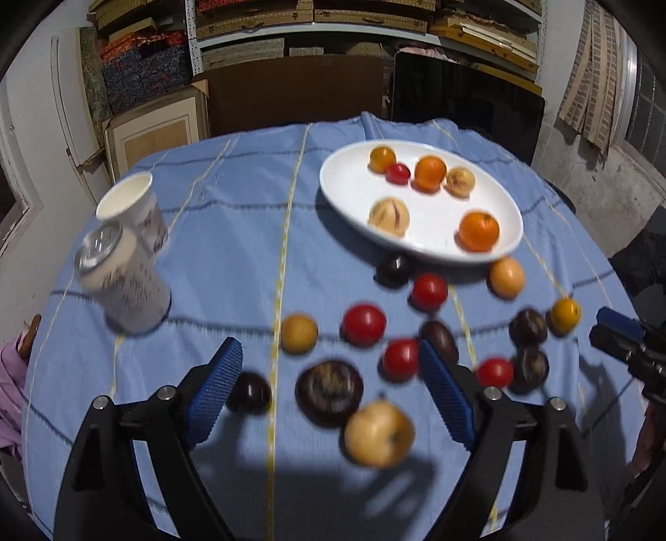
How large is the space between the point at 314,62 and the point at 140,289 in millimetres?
1194

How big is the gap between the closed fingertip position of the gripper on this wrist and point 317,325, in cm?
6.9

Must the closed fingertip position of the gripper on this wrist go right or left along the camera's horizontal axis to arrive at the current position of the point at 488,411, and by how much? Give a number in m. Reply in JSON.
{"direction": "right", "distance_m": 0.050}

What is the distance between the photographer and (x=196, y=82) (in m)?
0.806

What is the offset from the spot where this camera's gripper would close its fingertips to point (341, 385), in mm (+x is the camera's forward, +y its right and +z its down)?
(18, 8, 34)

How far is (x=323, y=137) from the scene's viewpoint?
433mm

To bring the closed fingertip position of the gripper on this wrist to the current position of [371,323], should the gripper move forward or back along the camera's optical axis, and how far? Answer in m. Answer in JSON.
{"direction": "forward", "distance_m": 0.043}

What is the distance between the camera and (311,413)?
5.60 inches

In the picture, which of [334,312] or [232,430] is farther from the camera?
[334,312]

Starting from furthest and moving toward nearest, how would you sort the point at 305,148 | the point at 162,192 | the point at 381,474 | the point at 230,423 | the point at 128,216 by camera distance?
the point at 305,148 > the point at 162,192 > the point at 128,216 > the point at 230,423 > the point at 381,474

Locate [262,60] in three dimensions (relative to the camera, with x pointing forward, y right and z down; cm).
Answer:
(82.2, -30.2, -96.5)

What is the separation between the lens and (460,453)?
0.131 m

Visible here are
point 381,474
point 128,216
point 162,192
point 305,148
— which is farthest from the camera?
point 305,148

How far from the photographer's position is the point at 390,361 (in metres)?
0.157

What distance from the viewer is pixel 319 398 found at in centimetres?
14.3

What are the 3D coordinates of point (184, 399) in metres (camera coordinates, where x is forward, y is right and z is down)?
(0.067, -0.048, 0.041)

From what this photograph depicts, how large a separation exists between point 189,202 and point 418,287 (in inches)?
12.22

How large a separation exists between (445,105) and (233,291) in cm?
281.7

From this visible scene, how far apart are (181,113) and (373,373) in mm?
1301

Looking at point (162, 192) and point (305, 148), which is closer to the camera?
point (162, 192)

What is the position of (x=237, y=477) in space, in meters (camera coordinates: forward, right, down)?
(0.123, -0.061, 0.136)

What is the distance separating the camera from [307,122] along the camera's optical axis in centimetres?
106.7

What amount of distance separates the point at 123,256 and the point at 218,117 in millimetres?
1162

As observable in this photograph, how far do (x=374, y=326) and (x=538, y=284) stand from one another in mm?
218

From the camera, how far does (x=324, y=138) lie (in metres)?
0.431

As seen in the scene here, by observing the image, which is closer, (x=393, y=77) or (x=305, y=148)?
(x=305, y=148)

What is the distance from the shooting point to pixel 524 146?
1056 millimetres
